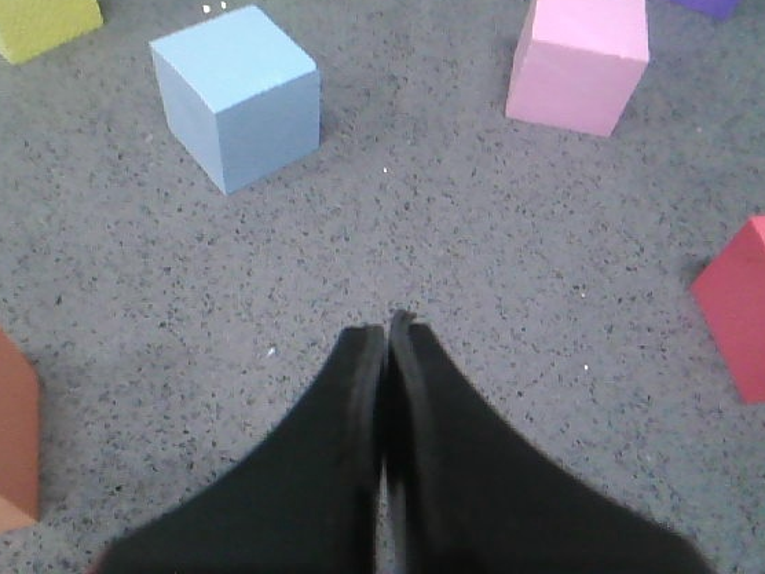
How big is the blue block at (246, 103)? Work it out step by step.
True size ≈ 8.2 cm
Edge pixels: (206, 22), (279, 169)
Size in the image = √((279 - 206)² + (169 - 22)²) = 164 px
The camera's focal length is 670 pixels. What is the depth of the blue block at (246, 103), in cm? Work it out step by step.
Depth = focal length × true size / size in the image = 670 × 8.2 / 164 = 33.5 cm
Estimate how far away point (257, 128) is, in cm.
33.0
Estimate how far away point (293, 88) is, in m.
0.327
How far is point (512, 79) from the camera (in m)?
0.405
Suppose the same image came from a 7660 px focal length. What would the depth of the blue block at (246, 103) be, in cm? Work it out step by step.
Depth = focal length × true size / size in the image = 7660 × 8.2 / 164 = 383.0 cm
